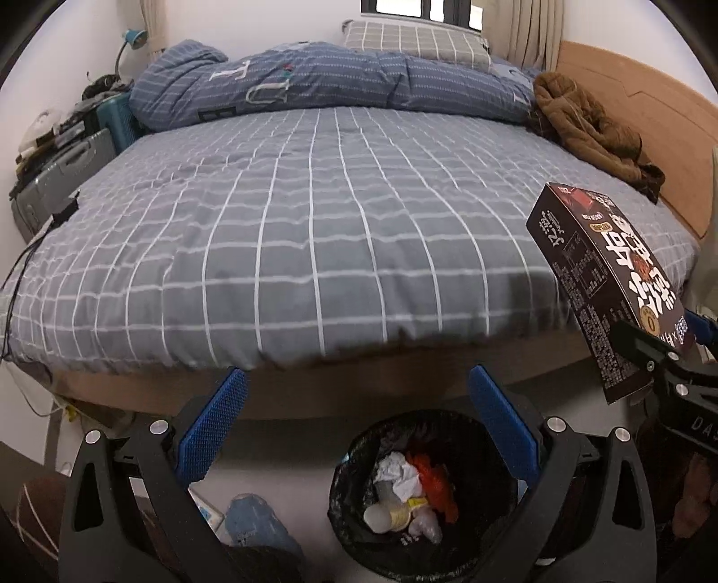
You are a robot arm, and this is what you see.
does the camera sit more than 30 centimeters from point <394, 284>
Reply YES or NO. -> NO
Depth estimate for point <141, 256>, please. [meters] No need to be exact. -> 0.23 meters
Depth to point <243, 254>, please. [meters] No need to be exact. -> 0.22 meters
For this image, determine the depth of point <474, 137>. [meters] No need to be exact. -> 0.56 meters
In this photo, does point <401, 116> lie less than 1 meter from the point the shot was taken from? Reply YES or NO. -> YES
